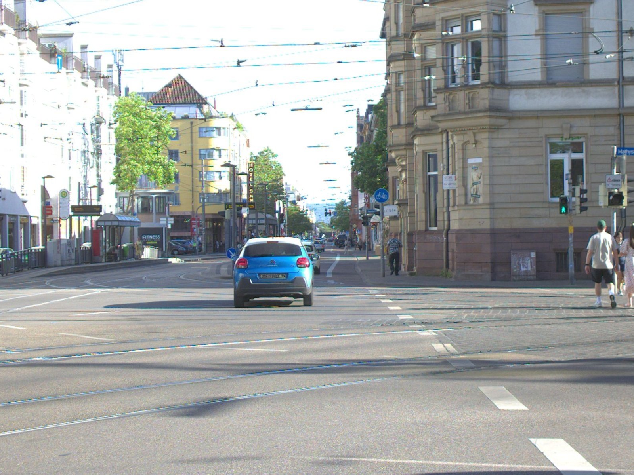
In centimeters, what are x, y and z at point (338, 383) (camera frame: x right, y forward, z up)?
(22, 1402, -150)

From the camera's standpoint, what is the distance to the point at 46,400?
1283 cm

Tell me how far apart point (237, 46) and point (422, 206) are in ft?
114

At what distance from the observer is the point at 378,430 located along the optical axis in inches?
422

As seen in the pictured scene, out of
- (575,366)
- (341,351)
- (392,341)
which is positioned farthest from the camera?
(392,341)

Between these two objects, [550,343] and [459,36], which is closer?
[550,343]

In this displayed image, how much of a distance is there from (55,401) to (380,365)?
186 inches

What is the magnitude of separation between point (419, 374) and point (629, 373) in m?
2.25

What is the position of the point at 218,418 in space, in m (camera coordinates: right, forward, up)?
(-0.83, 11.38, -1.51)

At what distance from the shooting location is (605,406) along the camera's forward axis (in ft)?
40.2

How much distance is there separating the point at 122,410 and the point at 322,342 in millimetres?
7940

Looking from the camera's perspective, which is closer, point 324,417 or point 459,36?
point 324,417

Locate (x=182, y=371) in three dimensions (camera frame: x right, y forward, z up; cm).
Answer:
(-152, 1541, -151)

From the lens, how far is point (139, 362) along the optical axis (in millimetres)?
16555

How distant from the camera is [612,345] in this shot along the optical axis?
18647 mm

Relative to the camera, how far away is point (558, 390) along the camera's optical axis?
1305cm

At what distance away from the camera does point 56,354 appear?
18.0 meters

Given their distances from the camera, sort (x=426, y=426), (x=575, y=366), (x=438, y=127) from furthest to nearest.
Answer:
(x=438, y=127) > (x=575, y=366) > (x=426, y=426)

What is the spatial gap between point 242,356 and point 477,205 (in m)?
28.7

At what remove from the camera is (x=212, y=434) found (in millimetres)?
10494

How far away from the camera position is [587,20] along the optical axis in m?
44.1

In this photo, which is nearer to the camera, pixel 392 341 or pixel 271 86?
pixel 392 341

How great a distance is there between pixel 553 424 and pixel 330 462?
254cm
